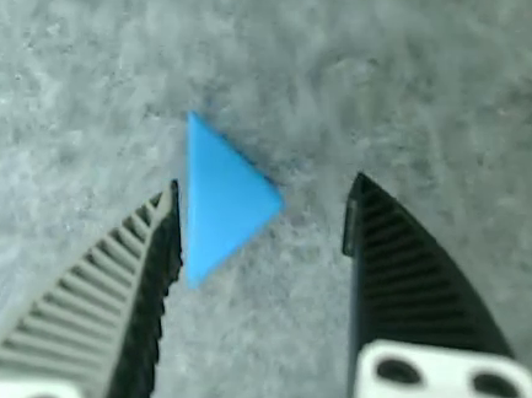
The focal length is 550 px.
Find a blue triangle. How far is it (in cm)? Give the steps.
Pixel: (232, 199)
Edges: (188, 199), (281, 201)
Apparent size = sqrt((281 - 188)**2 + (201 - 199)**2) = 93 px
Physical size ~ 2.3 cm
Depth = focal length * physical size / apparent size = 550 * 2.3 / 93 = 13.6 cm
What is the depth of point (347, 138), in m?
0.141
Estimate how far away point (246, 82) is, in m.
0.138
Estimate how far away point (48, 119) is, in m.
0.142
